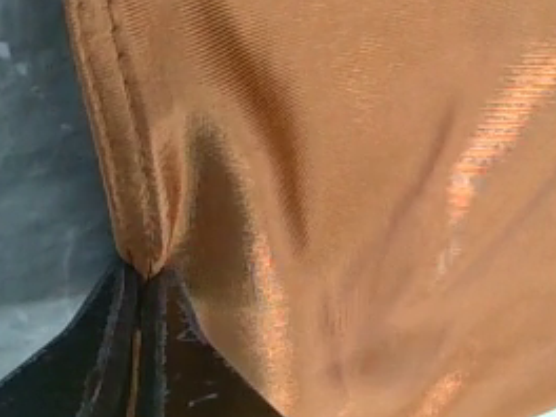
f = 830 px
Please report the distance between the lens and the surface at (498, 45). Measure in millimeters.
151 mm.

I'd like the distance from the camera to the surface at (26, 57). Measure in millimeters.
112 mm.

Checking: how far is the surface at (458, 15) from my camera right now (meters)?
0.141 m.

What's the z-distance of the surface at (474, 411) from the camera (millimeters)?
253 mm.

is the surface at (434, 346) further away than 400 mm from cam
No.

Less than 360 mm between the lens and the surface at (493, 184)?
Yes.

